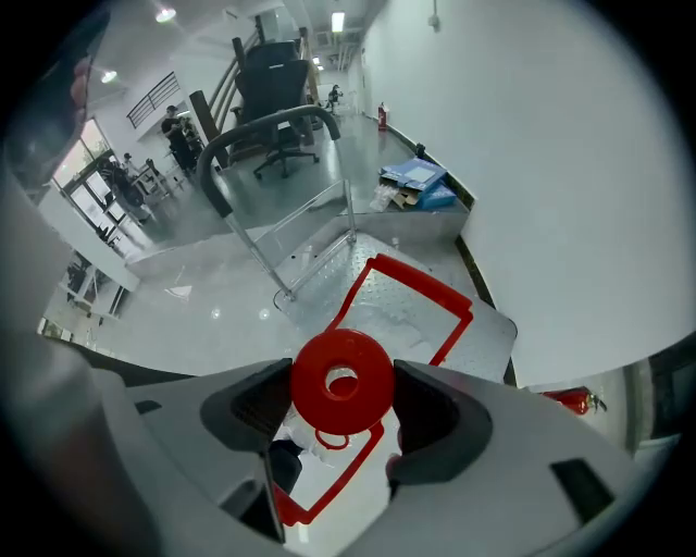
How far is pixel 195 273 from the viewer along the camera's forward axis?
1115mm

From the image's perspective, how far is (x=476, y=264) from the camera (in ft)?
2.912

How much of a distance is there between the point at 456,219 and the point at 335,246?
800mm

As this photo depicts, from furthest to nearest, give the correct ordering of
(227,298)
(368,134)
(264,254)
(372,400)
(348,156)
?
1. (368,134)
2. (348,156)
3. (227,298)
4. (264,254)
5. (372,400)

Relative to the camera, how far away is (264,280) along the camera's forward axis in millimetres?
1029

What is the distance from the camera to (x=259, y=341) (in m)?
0.830

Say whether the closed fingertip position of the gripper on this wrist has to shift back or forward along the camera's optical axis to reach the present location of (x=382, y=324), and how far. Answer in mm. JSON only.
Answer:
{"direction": "forward", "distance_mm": 553}

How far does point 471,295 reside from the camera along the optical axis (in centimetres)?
70.7

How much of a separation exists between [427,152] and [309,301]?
1610 mm

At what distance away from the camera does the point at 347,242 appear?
911mm

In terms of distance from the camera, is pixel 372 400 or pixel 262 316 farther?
pixel 262 316

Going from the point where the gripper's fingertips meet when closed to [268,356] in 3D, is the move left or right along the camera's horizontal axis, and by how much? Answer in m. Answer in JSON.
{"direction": "left", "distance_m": 0.425}

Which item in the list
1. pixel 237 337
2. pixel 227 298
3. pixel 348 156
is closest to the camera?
pixel 237 337

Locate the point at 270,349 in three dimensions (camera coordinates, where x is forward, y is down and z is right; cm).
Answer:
(80.5, 37.9, -42.4)

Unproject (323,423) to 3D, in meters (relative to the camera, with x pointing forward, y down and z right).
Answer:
(0.073, 0.079, -0.014)

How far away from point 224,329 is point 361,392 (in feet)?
3.752

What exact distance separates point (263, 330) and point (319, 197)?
761mm

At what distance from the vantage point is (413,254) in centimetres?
106.2

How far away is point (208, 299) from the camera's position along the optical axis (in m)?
0.982

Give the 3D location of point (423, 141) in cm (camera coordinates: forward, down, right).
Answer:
(120.9, -130.5, 71.1)

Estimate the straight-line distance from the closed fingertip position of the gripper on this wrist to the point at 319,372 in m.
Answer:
0.025

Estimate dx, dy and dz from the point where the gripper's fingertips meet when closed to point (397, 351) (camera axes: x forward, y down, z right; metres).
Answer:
(0.490, 0.228, 0.197)

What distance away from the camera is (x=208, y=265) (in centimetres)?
114.2

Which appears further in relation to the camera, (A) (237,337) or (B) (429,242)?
(B) (429,242)

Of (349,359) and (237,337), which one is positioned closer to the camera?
(349,359)

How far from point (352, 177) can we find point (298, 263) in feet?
2.635

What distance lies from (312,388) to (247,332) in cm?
99.9
